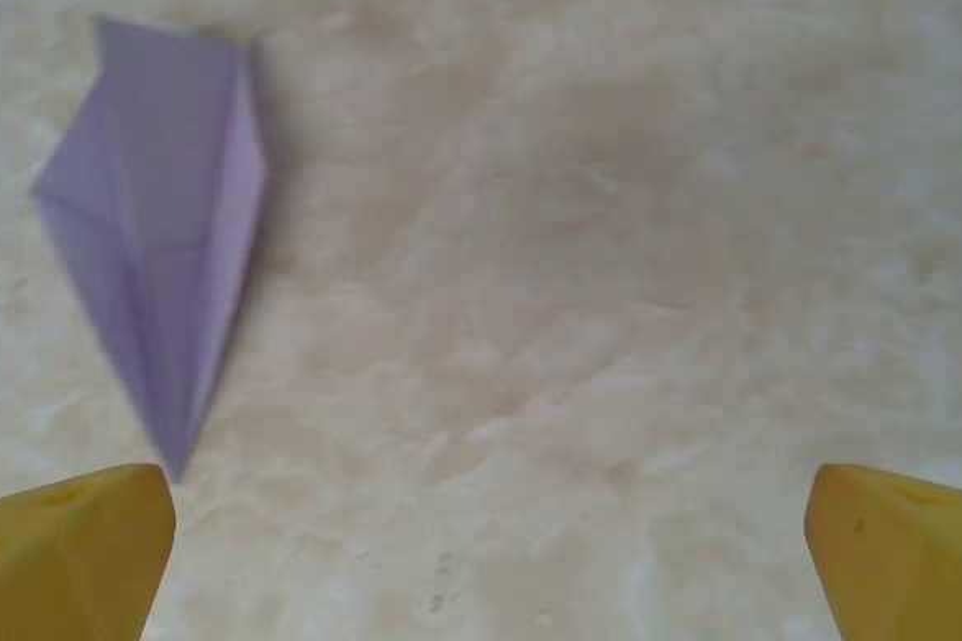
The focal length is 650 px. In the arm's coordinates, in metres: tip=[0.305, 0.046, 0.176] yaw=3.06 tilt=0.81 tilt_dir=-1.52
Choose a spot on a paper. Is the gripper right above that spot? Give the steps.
Paper: pixel (149, 189)
Going straight down, the gripper lands at: (546, 492)
Gap right in the image ≈ -0.167 m
Gap up in the image ≈ 0.124 m
Image right, in the arm's axes = (cos(yaw), sin(yaw)) = (cos(3.06), sin(3.06)) = (-0.997, 0.082)
Image up, in the arm's axes = (-sin(yaw), cos(yaw)) = (-0.082, -0.997)
Move = gap right × image right + gap up × image up = -0.167 × (-0.997, 0.082) + 0.124 × (-0.082, -0.997) = (0.156, -0.137) m
Target = tip + move = (0.305, 0.046) + (0.156, -0.137) = (0.461, -0.091) m
Distance to move = √(0.156² + (-0.137)²) = 0.208 m
Lined up (within 0.02 m)? 0.208 ≥ 0.02, so no
